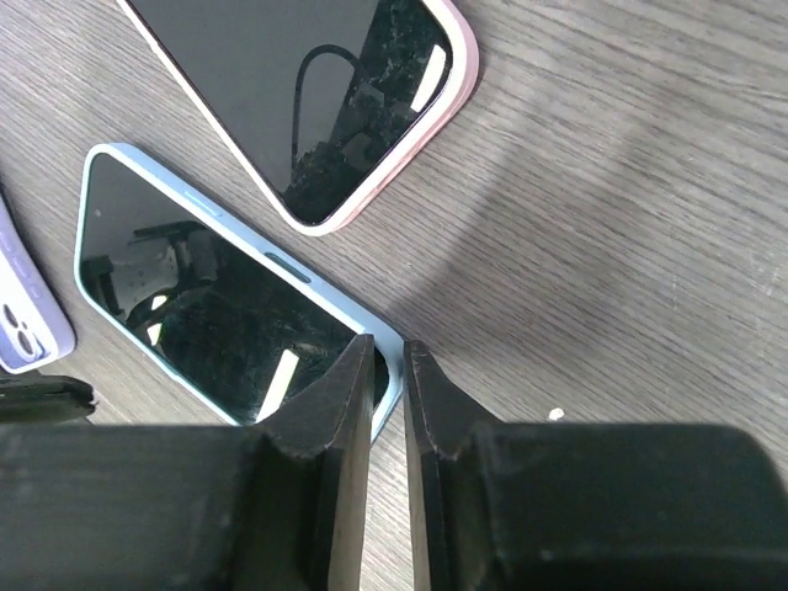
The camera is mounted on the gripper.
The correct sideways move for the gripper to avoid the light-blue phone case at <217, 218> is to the right.
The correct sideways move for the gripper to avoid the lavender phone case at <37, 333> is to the right.
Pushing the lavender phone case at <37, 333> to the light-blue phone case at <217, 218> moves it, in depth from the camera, closer
